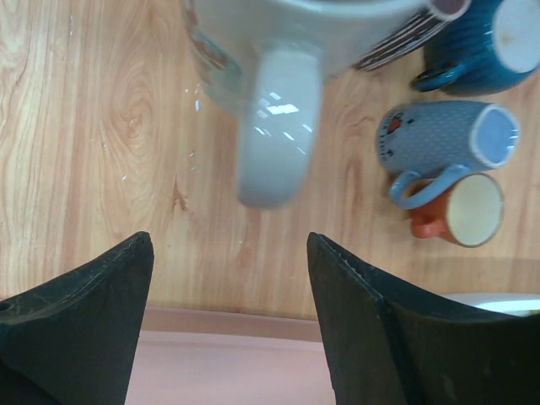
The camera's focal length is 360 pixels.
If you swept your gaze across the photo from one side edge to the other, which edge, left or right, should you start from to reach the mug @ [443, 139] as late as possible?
left
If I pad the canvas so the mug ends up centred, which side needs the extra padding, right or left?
right
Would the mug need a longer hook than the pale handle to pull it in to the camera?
yes
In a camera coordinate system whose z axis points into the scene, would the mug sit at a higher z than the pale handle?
yes
